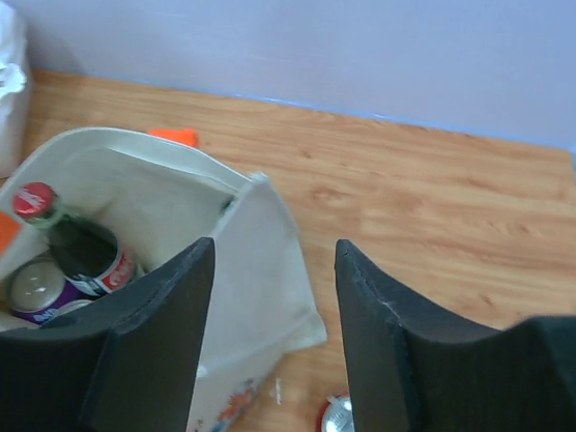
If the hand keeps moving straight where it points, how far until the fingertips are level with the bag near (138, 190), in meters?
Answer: About 0.174 m.
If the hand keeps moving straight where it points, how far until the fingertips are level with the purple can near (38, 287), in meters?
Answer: About 0.095 m.
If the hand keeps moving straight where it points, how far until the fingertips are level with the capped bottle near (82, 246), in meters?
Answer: About 0.099 m.
